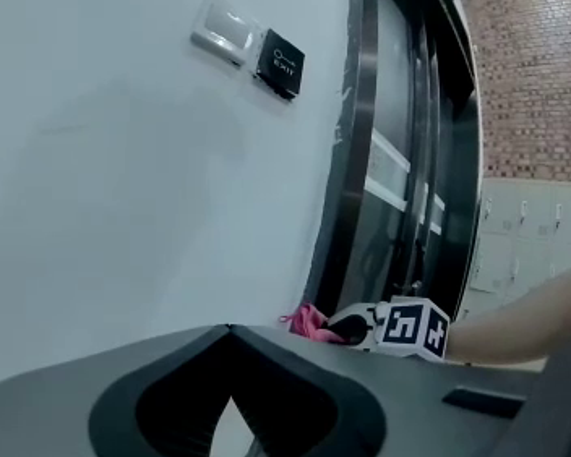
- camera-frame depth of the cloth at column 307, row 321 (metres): 0.406
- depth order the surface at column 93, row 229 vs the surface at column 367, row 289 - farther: surface at column 367, row 289
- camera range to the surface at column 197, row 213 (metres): 0.285
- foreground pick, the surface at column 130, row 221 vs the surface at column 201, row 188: surface at column 130, row 221
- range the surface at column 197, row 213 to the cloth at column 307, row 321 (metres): 0.255
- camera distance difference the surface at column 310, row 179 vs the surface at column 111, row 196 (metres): 0.200
